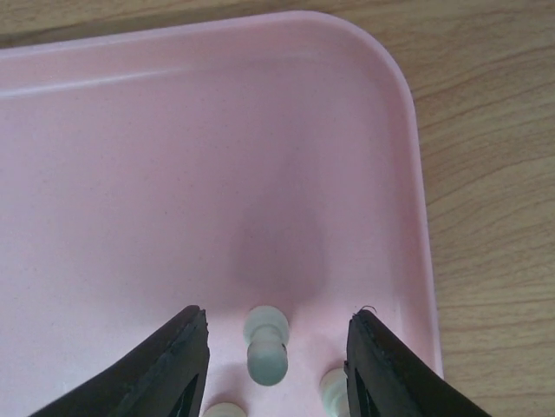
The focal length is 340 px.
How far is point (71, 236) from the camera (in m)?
0.110
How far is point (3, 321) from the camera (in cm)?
11.1
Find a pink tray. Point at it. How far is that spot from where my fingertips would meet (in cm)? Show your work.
Where the fingertips would meet: at (281, 328), depth ~ 9.5 cm
Pink tray: at (224, 167), depth ~ 11.1 cm
Forward = object depth - fingertip depth = 11.1 - 9.5 = 1.6 cm
Right of the fingertips ~ -1.9 cm
Down from the fingertips ~ -4.7 cm
Distance = sqrt(forward**2 + right**2 + down**2) = sqrt(1.6**2 + (-1.9)**2 + (-4.7)**2) = 5.3 cm
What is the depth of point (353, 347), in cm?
9.2
